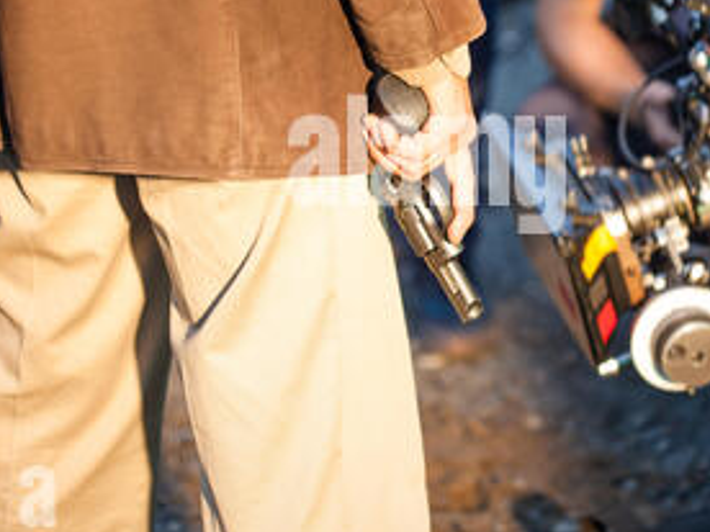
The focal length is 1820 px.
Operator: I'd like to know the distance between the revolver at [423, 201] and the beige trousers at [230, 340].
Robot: 0.7 feet
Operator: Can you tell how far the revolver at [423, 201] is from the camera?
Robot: 5.6 feet
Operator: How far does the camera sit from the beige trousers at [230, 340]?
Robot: 5.4 feet
